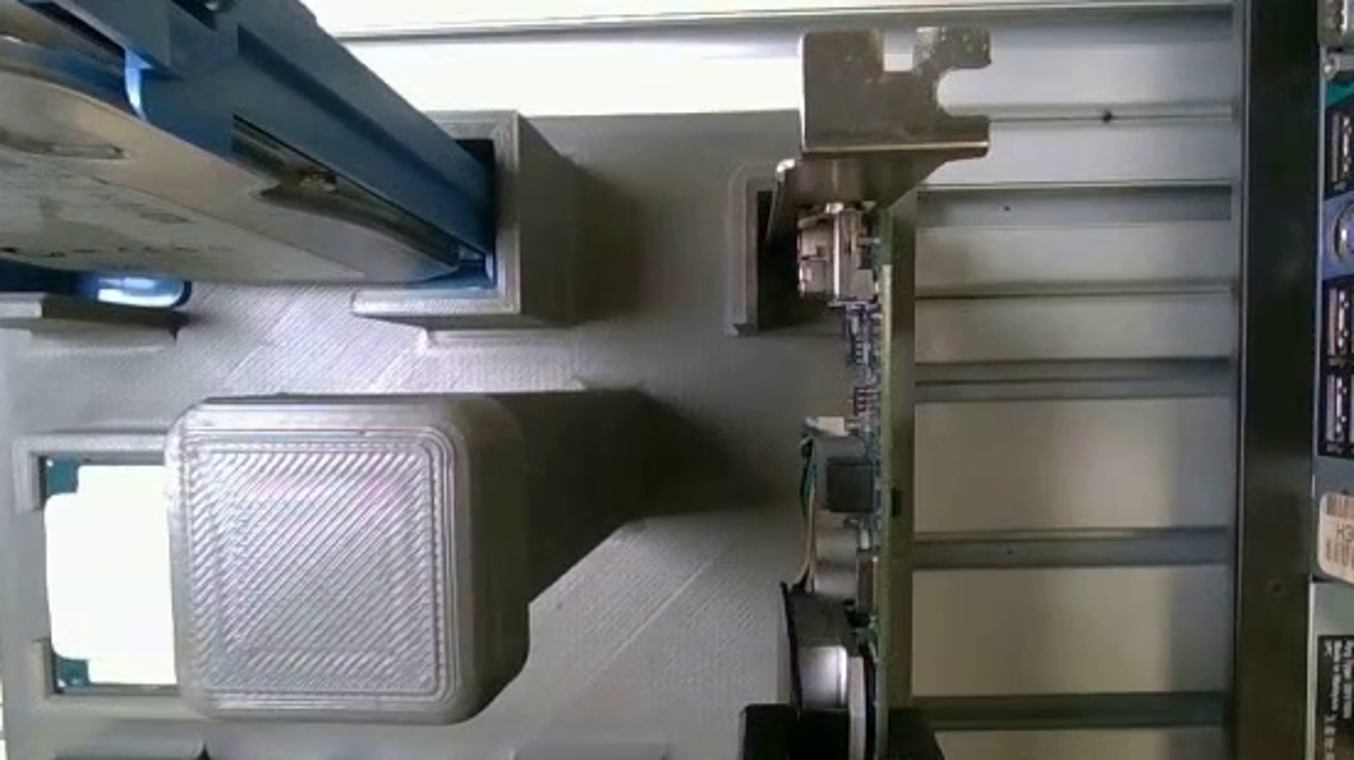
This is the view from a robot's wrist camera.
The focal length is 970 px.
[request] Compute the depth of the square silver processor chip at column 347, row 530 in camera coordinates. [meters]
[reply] 0.080
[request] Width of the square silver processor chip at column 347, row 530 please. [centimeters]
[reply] 2.9
